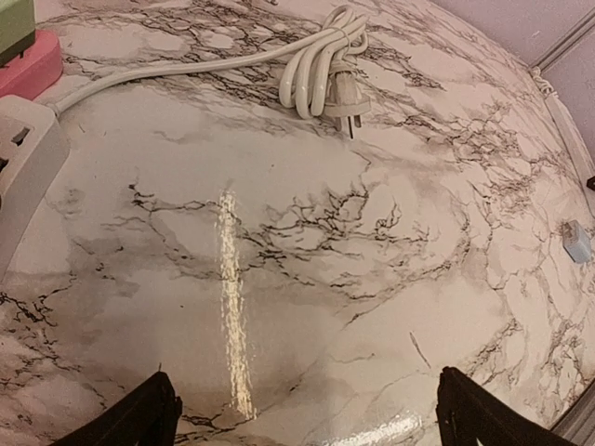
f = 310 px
Give me the depth of the spot at pixel <475, 205>. Answer: 25.4 cm
What's the range from the camera to the spot at pixel <402, 212>? Answer: 21.4 cm
I'd like the distance from the camera to the spot at pixel <227, 395>. Answer: 13.1 cm
distance the spot at pixel <108, 36> and the spot at pixel <475, 205> Answer: 34.0 cm
Along the viewing direction, how far away is the spot at pixel <108, 36>? Answer: 18.0 cm
Who's closer to the camera, the spot at pixel <557, 256> or the spot at pixel <434, 312>? Answer: the spot at pixel <434, 312>
